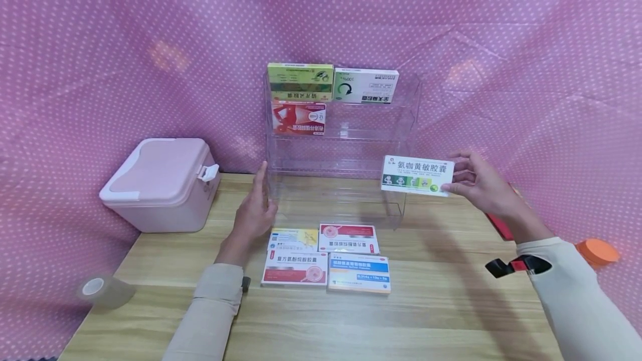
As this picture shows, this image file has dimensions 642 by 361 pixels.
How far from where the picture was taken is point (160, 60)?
0.471 meters

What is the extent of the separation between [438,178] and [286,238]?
35.6 cm

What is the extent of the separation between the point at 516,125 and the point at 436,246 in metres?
0.376

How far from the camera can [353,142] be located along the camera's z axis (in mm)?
656

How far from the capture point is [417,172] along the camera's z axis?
18.40 inches

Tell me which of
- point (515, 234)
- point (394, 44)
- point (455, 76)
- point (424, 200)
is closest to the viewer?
point (515, 234)

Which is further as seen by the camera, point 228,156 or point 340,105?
point 228,156

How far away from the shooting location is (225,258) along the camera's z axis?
42.8cm

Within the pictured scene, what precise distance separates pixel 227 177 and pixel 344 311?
0.484 meters

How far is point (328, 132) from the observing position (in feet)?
2.100

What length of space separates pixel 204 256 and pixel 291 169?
33.7cm

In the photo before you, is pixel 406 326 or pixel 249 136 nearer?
pixel 406 326

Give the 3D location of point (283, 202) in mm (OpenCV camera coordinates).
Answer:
(-114, 65, 652)

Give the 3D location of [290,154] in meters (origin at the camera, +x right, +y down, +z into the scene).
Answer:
(-0.098, -0.084, 0.686)

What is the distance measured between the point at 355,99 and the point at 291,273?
426mm

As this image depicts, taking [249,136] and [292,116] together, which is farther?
[249,136]

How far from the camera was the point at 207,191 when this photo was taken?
605mm

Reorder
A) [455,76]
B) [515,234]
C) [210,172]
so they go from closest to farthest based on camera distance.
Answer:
[515,234]
[455,76]
[210,172]

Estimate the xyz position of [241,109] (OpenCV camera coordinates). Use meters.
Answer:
(-0.191, -0.181, 0.549)

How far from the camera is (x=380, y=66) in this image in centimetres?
48.8

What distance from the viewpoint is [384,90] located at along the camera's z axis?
494 mm

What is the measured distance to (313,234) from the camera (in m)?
0.564

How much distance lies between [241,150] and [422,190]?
46.3 cm
